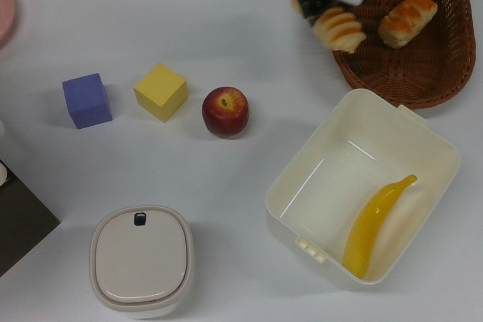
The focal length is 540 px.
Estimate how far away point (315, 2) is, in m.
0.812
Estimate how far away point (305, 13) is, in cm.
79.3
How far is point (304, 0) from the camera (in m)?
0.756
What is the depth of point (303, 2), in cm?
76.1
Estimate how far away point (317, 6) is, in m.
0.810
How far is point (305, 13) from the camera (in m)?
0.796
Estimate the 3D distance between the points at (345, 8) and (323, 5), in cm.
6.2
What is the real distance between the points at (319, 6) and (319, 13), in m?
0.017
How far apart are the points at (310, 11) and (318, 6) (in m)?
0.017
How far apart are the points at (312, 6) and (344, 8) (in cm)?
6.1
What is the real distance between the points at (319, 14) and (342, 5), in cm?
5.2
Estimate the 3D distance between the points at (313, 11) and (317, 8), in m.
0.009
